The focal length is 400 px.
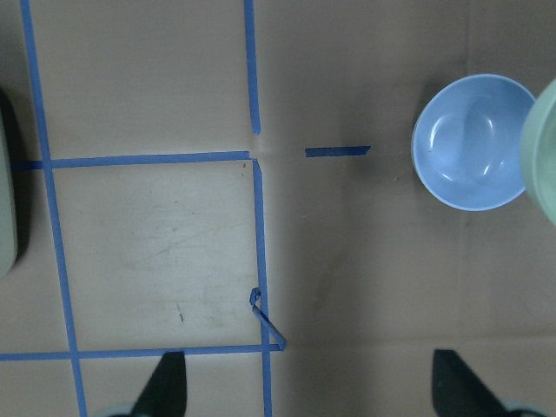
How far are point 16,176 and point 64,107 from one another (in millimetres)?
100

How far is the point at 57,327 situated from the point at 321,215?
354 millimetres

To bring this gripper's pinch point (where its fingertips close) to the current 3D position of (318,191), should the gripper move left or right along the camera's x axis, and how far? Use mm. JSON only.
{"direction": "right", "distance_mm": 30}

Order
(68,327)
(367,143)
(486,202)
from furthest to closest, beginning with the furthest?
(68,327) → (367,143) → (486,202)

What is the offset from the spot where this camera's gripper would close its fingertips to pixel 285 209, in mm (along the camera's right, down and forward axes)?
(-8, -56, 308)

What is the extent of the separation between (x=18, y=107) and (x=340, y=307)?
43.5 centimetres

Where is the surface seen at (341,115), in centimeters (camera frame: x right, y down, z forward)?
(6.7, -10.4, 44.9)

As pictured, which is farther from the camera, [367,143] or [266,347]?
[266,347]

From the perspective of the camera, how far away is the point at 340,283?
1.591 feet

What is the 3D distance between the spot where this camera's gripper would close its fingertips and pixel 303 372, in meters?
0.377

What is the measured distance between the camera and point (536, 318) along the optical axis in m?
0.493

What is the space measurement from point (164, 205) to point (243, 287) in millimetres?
135

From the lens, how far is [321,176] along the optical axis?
461 mm

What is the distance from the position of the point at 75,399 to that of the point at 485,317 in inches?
20.74

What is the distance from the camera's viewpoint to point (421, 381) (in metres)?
0.508

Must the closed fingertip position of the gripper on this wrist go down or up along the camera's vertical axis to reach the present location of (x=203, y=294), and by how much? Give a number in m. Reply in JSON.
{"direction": "down", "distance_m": 0.046}

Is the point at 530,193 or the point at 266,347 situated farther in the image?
the point at 266,347

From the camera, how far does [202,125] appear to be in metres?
0.451

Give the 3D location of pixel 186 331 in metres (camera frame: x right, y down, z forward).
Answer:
(-0.118, 0.153, 0.496)

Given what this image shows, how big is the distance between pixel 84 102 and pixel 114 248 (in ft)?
0.553

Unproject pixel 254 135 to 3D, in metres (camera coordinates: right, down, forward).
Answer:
(-0.031, -0.082, 0.453)

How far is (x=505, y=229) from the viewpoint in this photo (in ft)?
1.553

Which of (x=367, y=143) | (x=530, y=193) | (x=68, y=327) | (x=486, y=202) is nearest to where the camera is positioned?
(x=530, y=193)

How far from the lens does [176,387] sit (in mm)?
131

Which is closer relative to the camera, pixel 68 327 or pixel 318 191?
pixel 318 191

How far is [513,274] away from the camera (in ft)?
1.584

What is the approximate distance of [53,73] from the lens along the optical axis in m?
0.440
